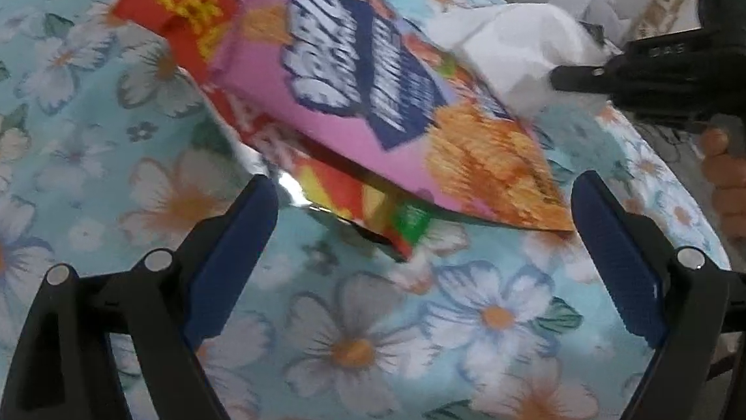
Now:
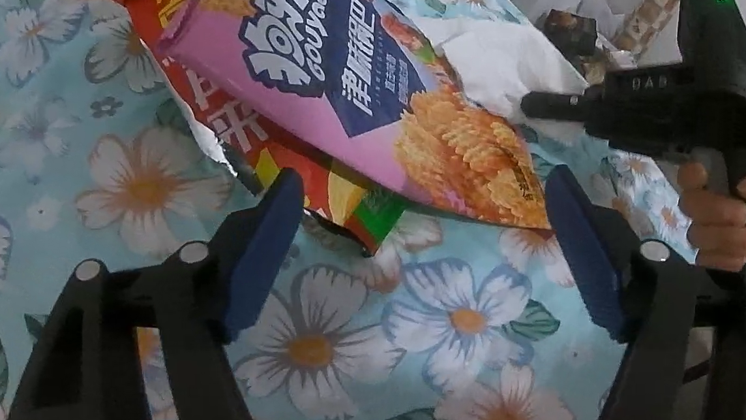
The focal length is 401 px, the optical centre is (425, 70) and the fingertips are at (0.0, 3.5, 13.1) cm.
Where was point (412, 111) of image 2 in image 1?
[437, 125]
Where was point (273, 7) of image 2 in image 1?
[307, 34]
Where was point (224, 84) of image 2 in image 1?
[267, 108]
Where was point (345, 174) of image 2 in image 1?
[380, 187]
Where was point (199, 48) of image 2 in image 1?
[244, 75]
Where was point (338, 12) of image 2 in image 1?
[364, 34]
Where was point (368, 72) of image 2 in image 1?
[396, 90]
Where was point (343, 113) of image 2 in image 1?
[376, 130]
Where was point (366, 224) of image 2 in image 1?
[400, 232]
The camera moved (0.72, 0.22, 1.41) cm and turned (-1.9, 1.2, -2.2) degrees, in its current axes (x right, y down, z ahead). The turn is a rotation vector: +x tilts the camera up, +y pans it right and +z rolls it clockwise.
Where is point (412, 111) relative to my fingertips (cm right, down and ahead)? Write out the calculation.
Same point in image 1: (437, 125)
Lens distortion: small
With the camera's turn undone = (437, 125) rotated by (1.9, -1.2, 2.2) degrees = (427, 112)
Parallax in x = 427 - 412 = 15 px
Pixels from centre = 427 - 425 = 2 px
Depth = (focal length × move right - pixels from centre × move ahead) / parallax = (401 × 0.72 - 2 × 1.41) / 15 = (288.72 - 2.82) / 15 = 285.9 / 15 = 19.1 cm
Right of the camera = (x - centre x) × depth / focal length = (412 - 425) × 19.1 / 401 = -0.6 cm
Down from the camera = (y - centre y) × depth / focal length = (111 - 70) × 19.1 / 401 = 2.0 cm
Offset = (right, down, depth) - fingertips = (-0.6, 2.0, 19.1) - (0.0, 3.5, 13.1) = (-0.6, -1.5, 6.0) cm
Is that point where the fingertips would close? no
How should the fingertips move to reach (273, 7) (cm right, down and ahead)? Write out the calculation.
Same point in image 1: (307, 34)
Lens distortion: too large to triangulate
Depth by eye ≈ 14.7 cm
Right of the camera ≈ -5.9 cm
Down from the camera ≈ -2.4 cm
Offset = (right, down, depth) - fingertips = (-5.9, -2.4, 14.7) - (0.0, 3.5, 13.1) = (-5.9, -5.9, 1.6) cm
Is that point where the fingertips would close? no
